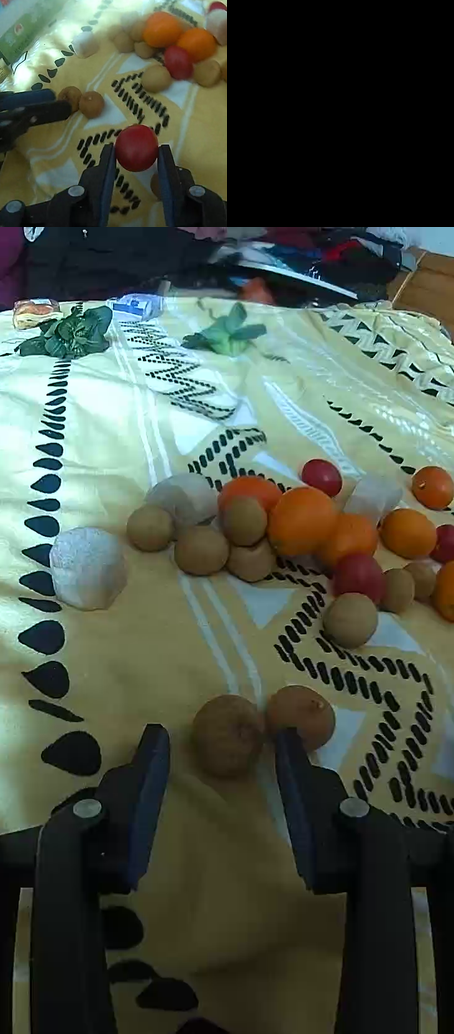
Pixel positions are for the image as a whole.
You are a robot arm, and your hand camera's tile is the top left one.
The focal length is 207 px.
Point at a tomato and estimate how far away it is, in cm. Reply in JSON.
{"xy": [137, 147], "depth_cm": 11.1}
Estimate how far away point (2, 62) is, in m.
0.270
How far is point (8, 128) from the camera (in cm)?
11.0
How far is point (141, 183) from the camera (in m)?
0.136
